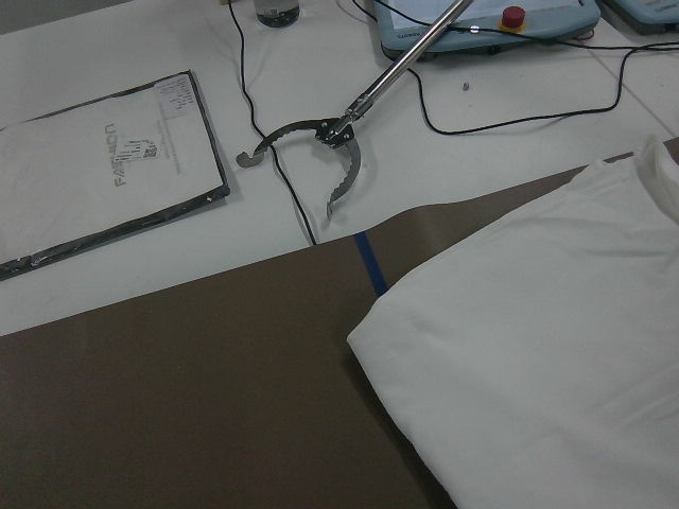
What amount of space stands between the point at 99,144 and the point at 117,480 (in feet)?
1.584

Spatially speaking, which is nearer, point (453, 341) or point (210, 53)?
point (453, 341)

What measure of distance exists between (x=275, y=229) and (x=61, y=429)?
28.8cm

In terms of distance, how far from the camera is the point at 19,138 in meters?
0.685

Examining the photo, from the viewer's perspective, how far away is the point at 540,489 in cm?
29.5

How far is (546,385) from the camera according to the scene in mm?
326

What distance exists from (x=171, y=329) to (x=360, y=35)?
556mm

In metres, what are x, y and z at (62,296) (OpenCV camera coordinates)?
(-0.302, 0.043, 0.536)

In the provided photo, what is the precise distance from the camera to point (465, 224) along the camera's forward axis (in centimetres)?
41.0

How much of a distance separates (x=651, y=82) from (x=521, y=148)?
20.9 cm

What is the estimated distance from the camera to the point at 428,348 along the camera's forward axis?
0.336 meters

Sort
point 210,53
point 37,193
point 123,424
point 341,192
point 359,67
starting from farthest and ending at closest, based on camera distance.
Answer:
point 210,53, point 359,67, point 37,193, point 341,192, point 123,424

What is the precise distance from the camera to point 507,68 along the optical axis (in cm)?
66.8

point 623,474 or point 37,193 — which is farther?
point 37,193

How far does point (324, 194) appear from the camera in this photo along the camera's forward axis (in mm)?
577

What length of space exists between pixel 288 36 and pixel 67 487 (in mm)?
664

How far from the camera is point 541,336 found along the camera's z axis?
1.112ft

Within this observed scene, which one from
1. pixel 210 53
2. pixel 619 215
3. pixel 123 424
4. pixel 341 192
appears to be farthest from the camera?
pixel 210 53

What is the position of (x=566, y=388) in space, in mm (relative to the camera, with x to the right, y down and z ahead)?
(149, 87, 326)

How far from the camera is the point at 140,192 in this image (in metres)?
0.605

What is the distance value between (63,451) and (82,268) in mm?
266

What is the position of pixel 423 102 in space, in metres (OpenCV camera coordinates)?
(0.110, -0.203, 0.647)

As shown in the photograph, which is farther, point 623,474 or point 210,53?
point 210,53
